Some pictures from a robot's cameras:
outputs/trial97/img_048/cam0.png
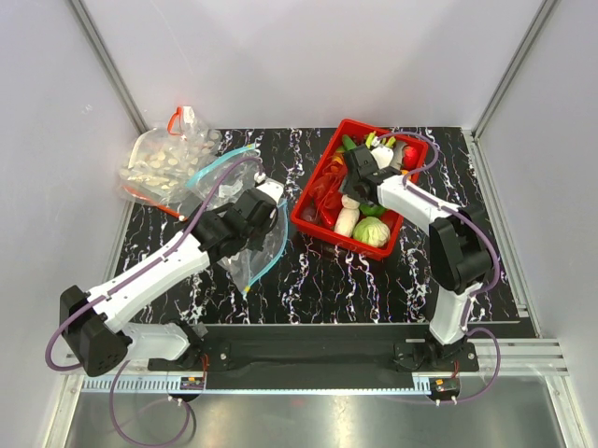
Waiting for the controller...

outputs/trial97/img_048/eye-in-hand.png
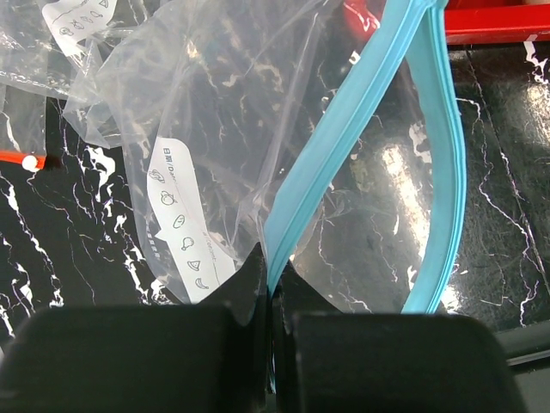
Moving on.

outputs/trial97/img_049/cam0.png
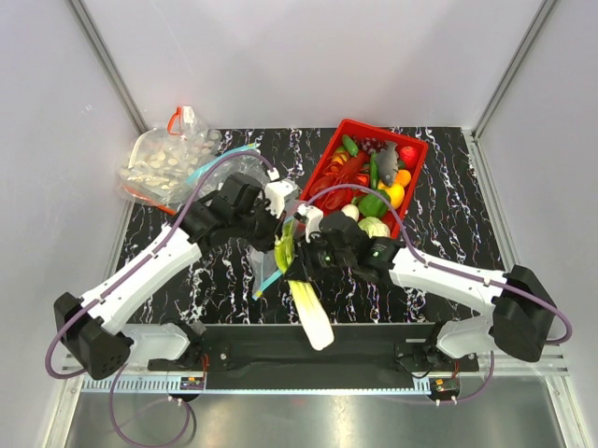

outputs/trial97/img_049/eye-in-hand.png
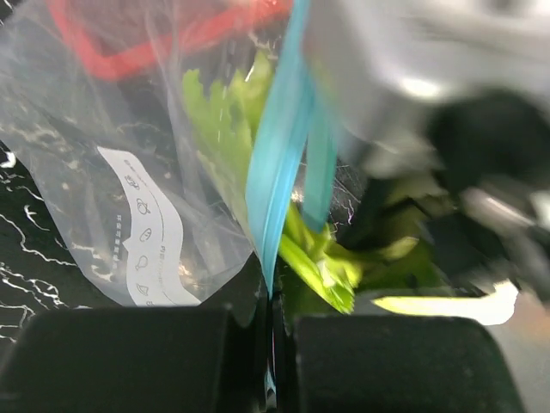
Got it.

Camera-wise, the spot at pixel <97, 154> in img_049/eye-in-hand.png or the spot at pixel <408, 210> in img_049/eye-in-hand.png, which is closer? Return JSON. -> {"answer": "spot at pixel <408, 210> in img_049/eye-in-hand.png"}
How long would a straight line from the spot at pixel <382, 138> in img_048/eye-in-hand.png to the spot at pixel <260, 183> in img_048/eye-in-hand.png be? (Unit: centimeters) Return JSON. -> {"answer_cm": 11.4}
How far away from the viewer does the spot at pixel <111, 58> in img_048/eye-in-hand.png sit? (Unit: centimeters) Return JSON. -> {"answer_cm": 29.2}
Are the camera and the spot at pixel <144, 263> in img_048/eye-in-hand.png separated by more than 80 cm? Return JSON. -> {"answer": false}
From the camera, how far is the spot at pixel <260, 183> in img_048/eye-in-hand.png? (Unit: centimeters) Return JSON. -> {"answer_cm": 29.9}
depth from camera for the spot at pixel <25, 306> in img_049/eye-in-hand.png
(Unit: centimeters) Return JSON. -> {"answer_cm": 30.6}
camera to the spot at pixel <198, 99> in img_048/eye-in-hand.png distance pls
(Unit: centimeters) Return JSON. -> {"answer_cm": 30.0}
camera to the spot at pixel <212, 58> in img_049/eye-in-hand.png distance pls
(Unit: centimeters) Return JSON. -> {"answer_cm": 30.2}
